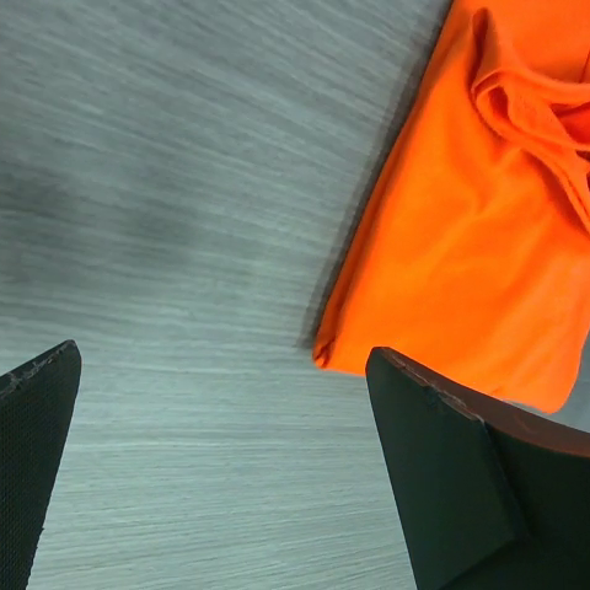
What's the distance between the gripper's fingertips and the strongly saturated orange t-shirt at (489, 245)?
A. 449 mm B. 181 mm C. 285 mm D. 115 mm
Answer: B.
